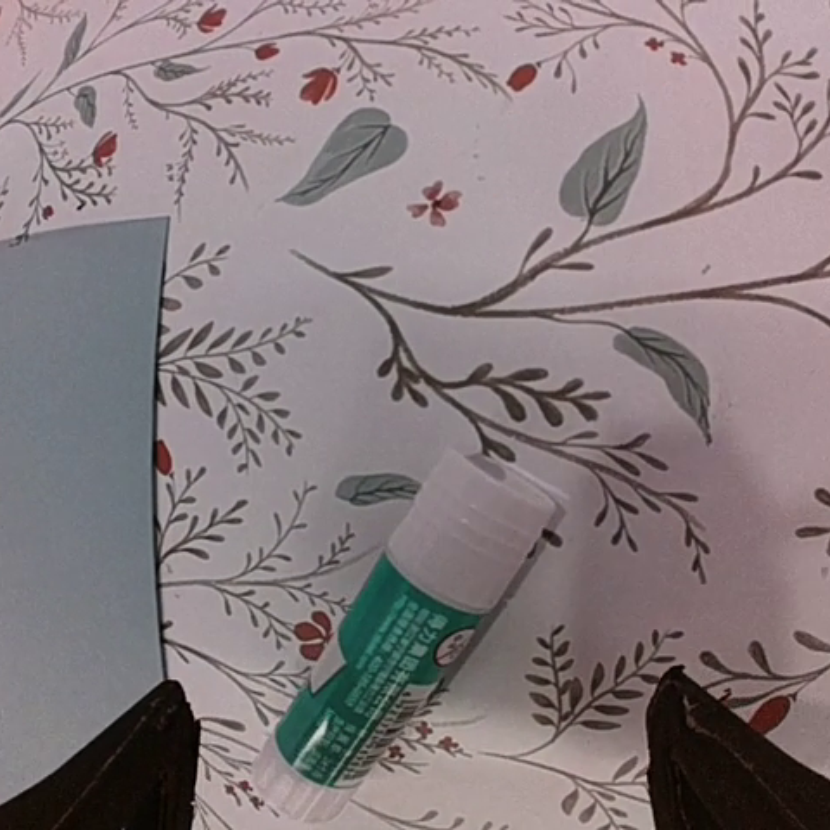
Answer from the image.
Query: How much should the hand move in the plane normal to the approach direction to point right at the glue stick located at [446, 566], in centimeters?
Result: 0.5 to the right, 2.1 up
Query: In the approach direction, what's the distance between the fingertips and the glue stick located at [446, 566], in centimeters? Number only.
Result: 1.6
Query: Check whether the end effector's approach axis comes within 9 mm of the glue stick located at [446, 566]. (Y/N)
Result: N
